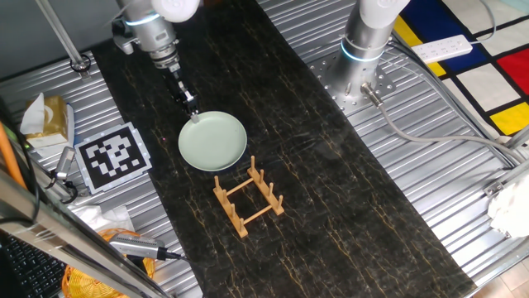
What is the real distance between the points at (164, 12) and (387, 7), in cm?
51.4
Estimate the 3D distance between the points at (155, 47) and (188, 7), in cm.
19.7
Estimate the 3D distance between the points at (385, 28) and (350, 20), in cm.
9.9
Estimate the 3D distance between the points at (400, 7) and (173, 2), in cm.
52.5
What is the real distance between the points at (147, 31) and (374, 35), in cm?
56.9
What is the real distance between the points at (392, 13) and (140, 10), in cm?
59.4
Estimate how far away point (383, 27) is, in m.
0.968
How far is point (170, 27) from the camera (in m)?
0.939
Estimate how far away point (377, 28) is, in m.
0.970
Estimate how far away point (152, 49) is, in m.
0.934
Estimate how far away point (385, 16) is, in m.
0.932
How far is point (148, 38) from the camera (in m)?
0.916
